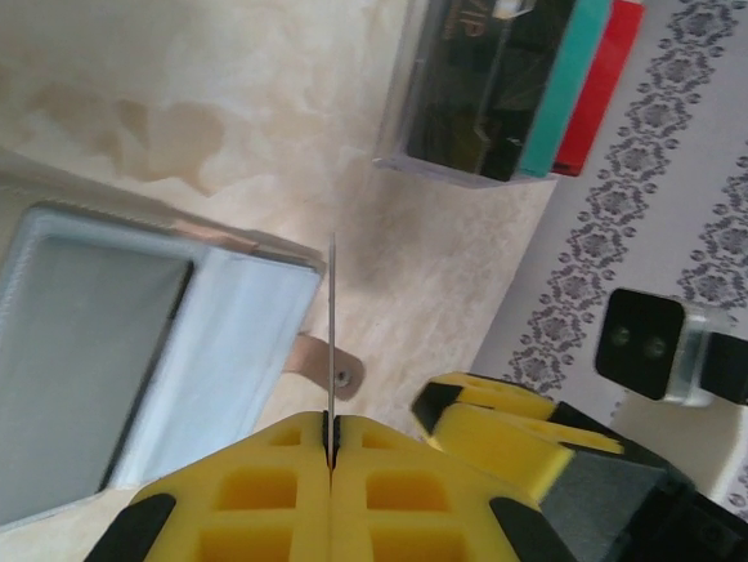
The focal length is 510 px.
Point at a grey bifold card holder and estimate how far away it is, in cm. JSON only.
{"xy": [111, 333], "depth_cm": 14.7}
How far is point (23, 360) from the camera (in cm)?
12.8
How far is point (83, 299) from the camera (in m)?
0.135
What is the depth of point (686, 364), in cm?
18.9
